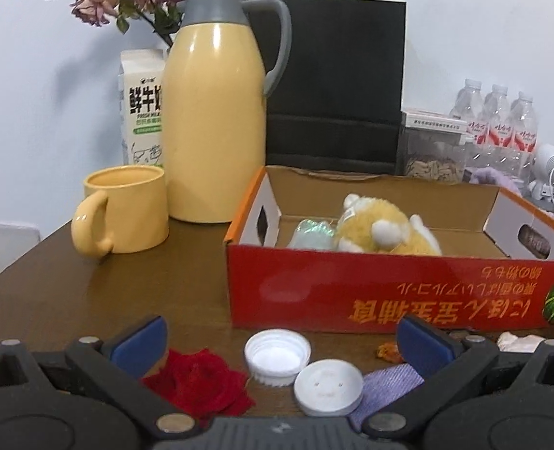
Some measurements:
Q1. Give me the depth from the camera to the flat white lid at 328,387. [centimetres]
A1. 18.8 centimetres

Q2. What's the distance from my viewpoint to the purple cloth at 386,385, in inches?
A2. 7.4 inches

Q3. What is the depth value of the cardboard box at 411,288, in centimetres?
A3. 23.2 centimetres

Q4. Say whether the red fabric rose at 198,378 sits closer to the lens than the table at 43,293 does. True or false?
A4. true

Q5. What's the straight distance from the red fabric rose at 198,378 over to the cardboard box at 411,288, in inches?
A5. 5.9 inches

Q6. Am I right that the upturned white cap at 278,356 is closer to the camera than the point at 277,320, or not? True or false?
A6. true

